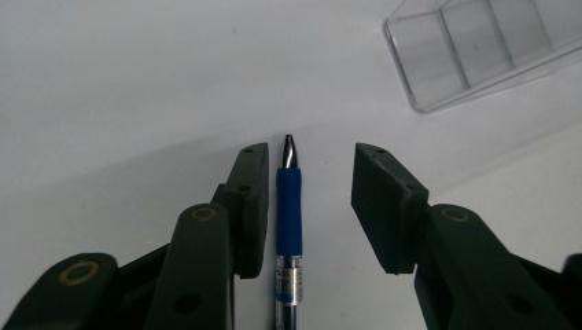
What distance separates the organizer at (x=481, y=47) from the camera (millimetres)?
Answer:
190
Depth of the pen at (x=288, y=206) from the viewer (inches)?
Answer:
5.3
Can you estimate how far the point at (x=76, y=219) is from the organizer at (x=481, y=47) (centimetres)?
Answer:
24.2
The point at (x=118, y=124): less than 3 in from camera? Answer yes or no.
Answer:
No
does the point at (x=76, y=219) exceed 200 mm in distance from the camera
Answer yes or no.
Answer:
No
